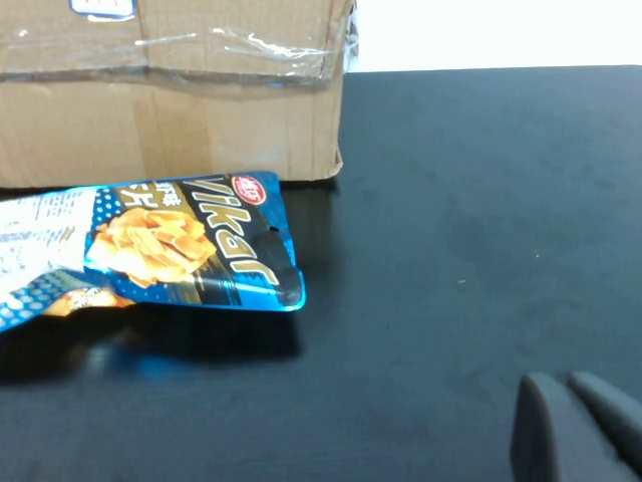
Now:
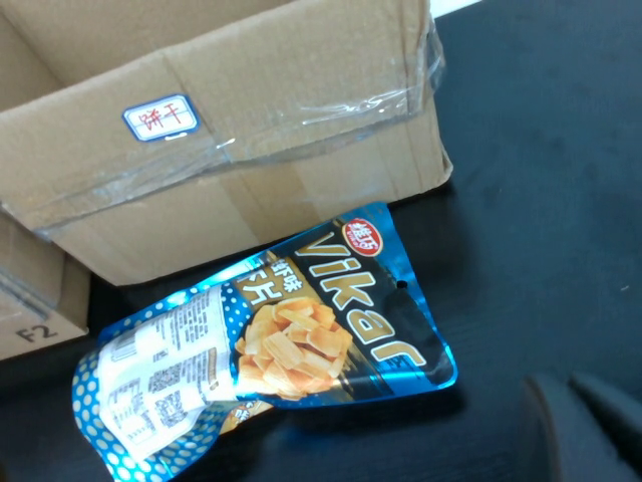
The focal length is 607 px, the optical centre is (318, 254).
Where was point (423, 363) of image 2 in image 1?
[276, 283]
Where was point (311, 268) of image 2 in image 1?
[194, 193]
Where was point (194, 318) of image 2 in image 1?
[60, 202]
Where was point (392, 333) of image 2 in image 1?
[254, 257]
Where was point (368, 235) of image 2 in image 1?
[254, 189]
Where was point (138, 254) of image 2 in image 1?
[21, 147]
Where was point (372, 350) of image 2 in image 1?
[232, 263]
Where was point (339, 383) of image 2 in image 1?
[192, 279]
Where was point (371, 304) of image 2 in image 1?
[242, 234]
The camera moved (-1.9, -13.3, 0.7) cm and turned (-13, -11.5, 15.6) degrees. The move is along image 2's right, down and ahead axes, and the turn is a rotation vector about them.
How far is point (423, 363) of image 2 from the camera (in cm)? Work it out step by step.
In image 1: (276, 283)
Lens distortion: small
Without the rotation = (276, 283) rotated by (13, 11.5, -15.6) degrees = (388, 139)
Shift in y = 139 - 363 = -224 px
Pixels from centre = 139 - 254 = -115 px
Depth = (focal length * move down - pixels from centre * move ahead) / shift = (607 * (-13.3) - (-115) * 0.7) / (-224) = (-8073.1 - (-80.5)) / (-224) = -7992.6 / (-224) = 35.7 cm
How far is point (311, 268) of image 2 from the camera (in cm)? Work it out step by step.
In image 1: (194, 193)
Lens distortion: small
Without the rotation = (194, 193) rotated by (13, 11.5, -15.6) degrees = (283, 73)
Shift in y = 73 - 268 = -195 px
Pixels from centre = 73 - 254 = -181 px
Depth = (focal length * move down - pixels from centre * move ahead) / shift = (607 * (-13.3) - (-181) * 0.7) / (-195) = (-8073.1 - (-126.7)) / (-195) = -7946.4 / (-195) = 40.8 cm
